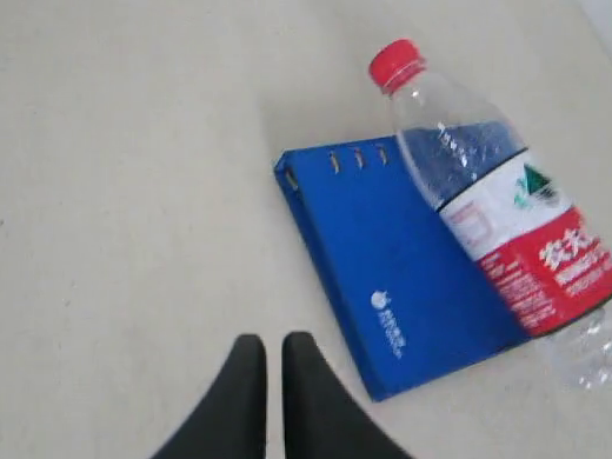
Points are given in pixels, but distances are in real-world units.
A straight line from point column 584, row 414 to point column 368, row 40 would be 317 mm long.
In this image, the depth of point column 516, row 40 is roughly 560 mm.
Point column 284, row 139 lies at roughly 398 mm from the camera.
In camera coordinates, point column 265, row 127 has a depth of 397 mm.
